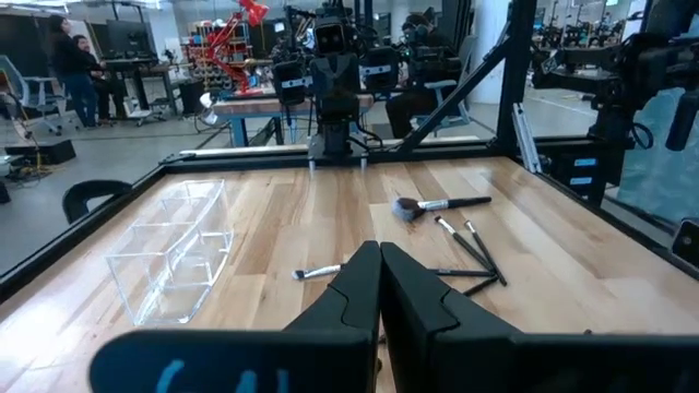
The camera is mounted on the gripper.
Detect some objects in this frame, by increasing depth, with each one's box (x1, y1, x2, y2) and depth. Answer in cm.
- clear acrylic organizer: [105, 180, 233, 325], 43.0 cm
- makeup brush: [392, 196, 491, 222], 50.8 cm
- office chair: [62, 180, 132, 224], 56.3 cm
- office chair: [0, 55, 66, 135], 383.2 cm
- black desk: [105, 58, 157, 110], 427.4 cm
- computer monitor: [107, 20, 152, 58], 431.8 cm
- black desk: [150, 63, 189, 116], 451.6 cm

